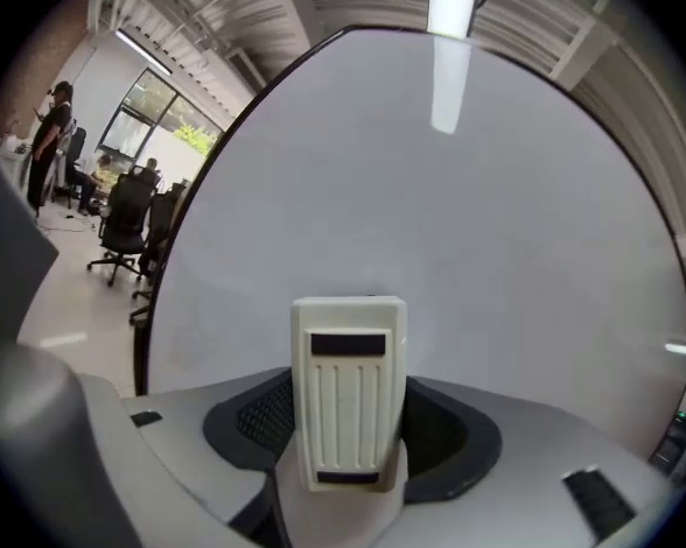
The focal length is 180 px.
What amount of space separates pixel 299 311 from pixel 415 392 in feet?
0.246

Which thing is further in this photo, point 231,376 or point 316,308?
point 231,376

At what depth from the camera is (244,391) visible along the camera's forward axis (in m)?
0.063

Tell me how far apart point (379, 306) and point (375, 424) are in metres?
0.067

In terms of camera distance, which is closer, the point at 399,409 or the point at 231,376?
the point at 399,409

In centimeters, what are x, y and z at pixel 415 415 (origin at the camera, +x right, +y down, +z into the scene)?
(3.7, 7.3, 7.2)

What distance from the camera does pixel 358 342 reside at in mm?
87

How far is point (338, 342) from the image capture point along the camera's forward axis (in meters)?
0.088

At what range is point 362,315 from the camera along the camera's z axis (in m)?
0.090

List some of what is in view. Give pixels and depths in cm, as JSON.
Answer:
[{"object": "eraser", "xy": [348, 392], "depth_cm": 8.3}]

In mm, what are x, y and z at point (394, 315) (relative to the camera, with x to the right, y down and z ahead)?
(27, 22, 88)

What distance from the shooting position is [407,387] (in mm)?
84

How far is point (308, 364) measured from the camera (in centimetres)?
8.7

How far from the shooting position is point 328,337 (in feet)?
0.290

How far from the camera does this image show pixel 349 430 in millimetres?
78
